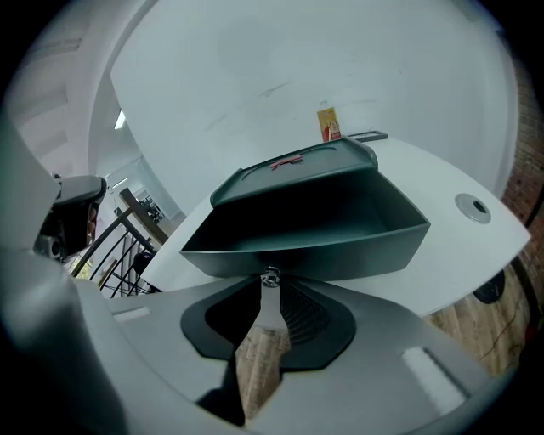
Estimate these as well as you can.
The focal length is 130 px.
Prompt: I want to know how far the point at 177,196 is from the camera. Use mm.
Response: 857 millimetres.

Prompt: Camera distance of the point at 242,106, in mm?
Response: 443 millimetres.

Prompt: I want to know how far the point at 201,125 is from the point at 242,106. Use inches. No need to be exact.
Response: 9 inches.

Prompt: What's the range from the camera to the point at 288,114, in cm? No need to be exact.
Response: 44 centimetres.

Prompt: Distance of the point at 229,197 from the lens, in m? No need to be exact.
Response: 0.20 metres.

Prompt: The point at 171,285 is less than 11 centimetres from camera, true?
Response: No.

